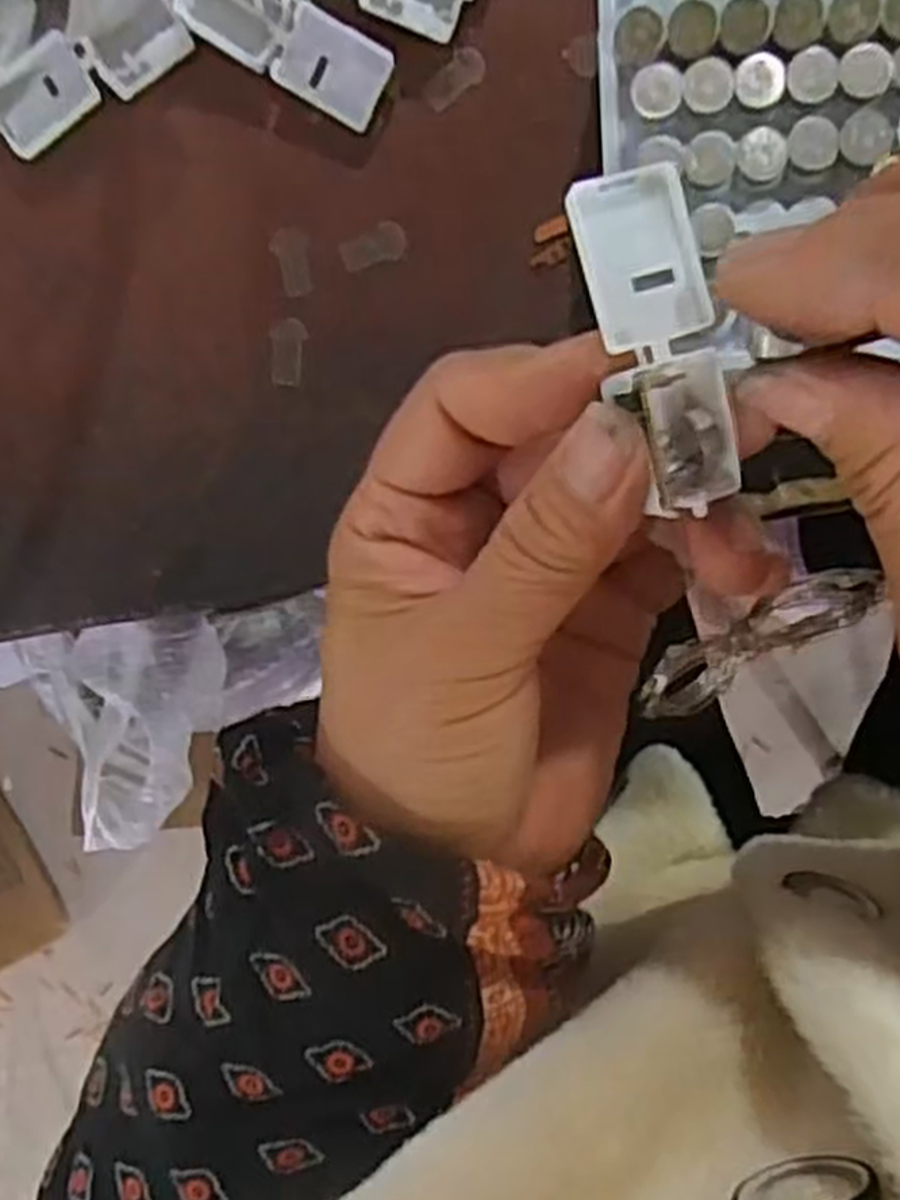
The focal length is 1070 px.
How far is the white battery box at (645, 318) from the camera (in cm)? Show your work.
Opposite edges: (599, 176), (723, 500)
Real size: about 6.0 cm
Size in pixels = sqrt((723 - 599)^2 + (500 - 176)^2) = 347 px
Depth = focal length * real size / size in pixels = 1070 * 6.0 / 347 = 18.5 cm
